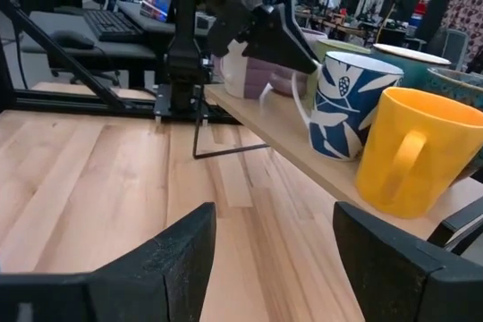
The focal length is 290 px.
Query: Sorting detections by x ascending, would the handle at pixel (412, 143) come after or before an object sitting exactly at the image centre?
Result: After.
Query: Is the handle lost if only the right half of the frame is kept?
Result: No.
